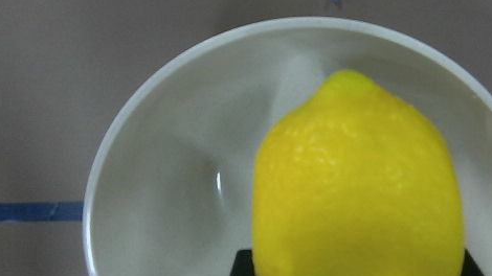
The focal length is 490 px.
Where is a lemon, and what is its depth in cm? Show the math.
Location: (358, 234)
Edge pixels: (252, 209), (461, 209)
Apparent size = 461 − 252 = 209 px
Real size ≈ 5.9 cm
Depth = focal length × real size / apparent size = 490 × 5.9 / 209 = 13.8 cm
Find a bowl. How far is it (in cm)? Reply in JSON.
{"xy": [168, 210], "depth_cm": 19.7}
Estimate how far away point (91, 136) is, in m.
0.228
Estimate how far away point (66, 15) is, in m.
0.216
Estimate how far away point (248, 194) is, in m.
0.223
